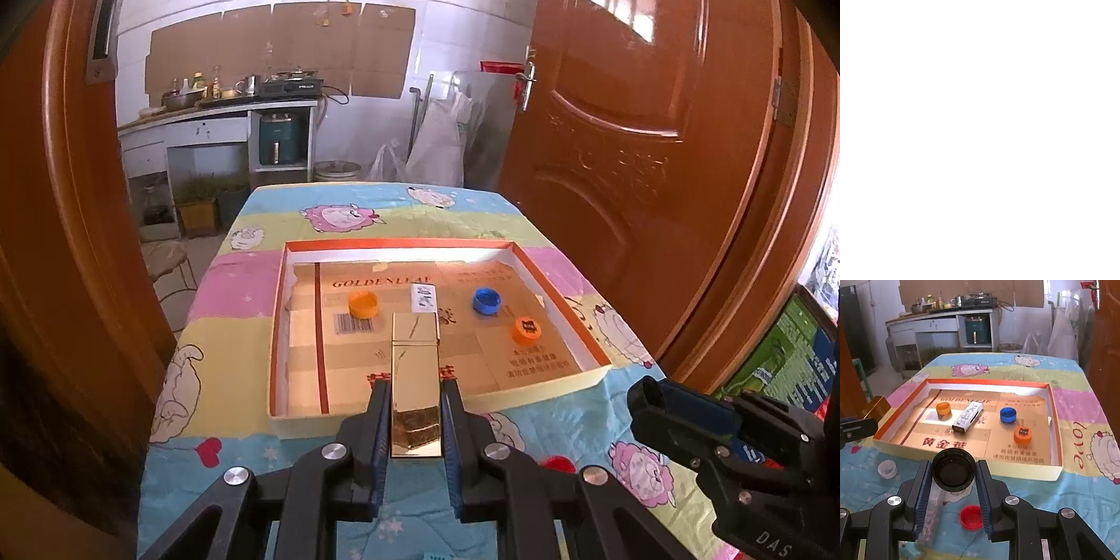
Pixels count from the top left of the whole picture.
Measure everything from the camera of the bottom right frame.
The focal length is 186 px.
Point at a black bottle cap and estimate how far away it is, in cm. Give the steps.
Pixel: (954, 471)
Edge pixels: (953, 447), (954, 492)
Span in the image = √((954 - 953)² + (492 - 447)²) = 45 px
True span ≈ 3.1 cm
Distance = focal length × true span / span in the image = 186 × 3.1 / 45 = 12.8 cm
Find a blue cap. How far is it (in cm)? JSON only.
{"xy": [1008, 415], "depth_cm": 32.4}
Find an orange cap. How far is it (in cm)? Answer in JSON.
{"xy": [943, 411], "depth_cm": 36.5}
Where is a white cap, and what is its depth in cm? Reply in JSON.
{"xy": [887, 469], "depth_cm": 26.7}
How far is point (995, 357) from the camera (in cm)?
62.5
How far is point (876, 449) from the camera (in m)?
0.32
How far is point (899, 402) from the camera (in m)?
0.44
